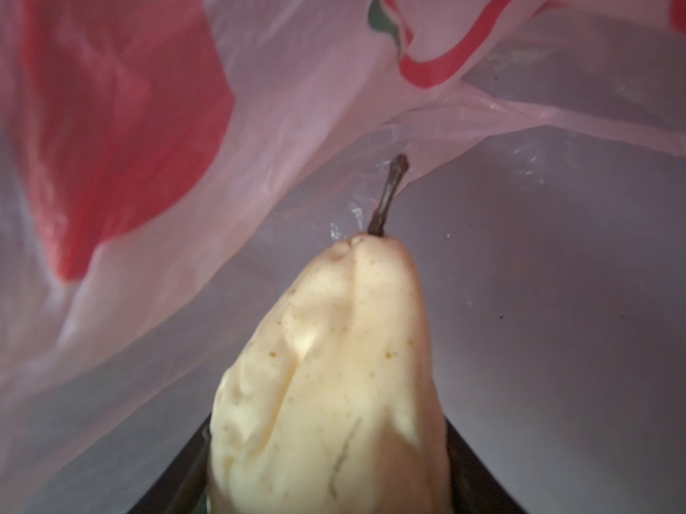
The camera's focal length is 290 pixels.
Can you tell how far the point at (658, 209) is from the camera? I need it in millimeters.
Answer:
250
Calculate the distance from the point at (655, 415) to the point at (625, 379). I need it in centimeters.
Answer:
2.3
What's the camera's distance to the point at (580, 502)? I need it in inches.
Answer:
8.6
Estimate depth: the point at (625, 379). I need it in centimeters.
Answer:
22.9
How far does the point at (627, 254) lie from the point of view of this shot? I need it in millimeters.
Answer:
249
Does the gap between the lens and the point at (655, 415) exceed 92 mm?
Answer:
yes
